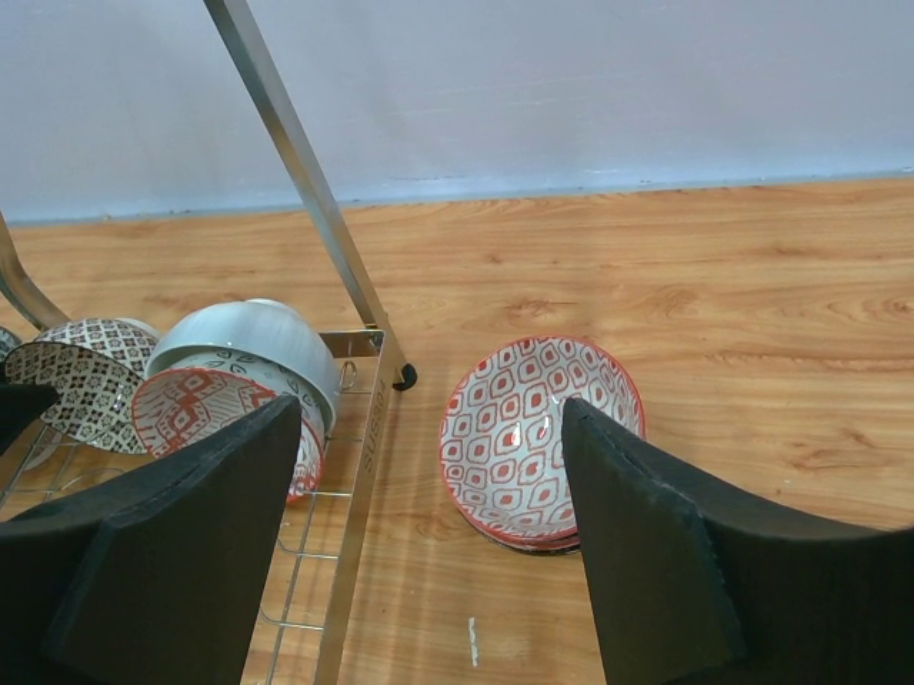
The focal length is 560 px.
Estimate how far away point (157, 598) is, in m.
0.08
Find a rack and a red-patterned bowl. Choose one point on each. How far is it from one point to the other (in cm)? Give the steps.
Rack: pixel (303, 621), depth ≈ 34.9 cm
Red-patterned bowl: pixel (503, 467), depth ≈ 34.5 cm
Gap across the image ≈ 16.0 cm
Depth gap = 34.9 − 34.5 = 0.4 cm
Total distance = √(gap across the image² + depth gap²) = √(16.0² + 0.4²) = 16.0 cm
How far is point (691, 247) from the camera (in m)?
0.48
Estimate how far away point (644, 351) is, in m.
0.43
